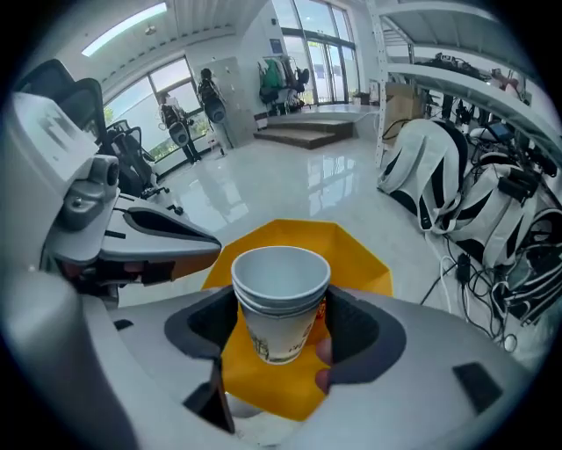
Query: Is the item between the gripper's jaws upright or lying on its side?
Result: Upright
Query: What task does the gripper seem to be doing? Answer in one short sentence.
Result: It is holding paper cups over a yellow-orange container.
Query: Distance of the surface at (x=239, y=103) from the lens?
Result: Around 2.139m.
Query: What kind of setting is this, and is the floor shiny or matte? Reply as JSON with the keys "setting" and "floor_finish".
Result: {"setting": "indoor workspace", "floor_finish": "shiny"}
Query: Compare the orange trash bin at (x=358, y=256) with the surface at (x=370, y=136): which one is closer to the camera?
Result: Going with the orange trash bin at (x=358, y=256).
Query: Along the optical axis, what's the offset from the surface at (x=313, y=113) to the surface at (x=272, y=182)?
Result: Estimated -0.735m.
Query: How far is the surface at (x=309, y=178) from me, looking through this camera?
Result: About 0.822m from the camera.
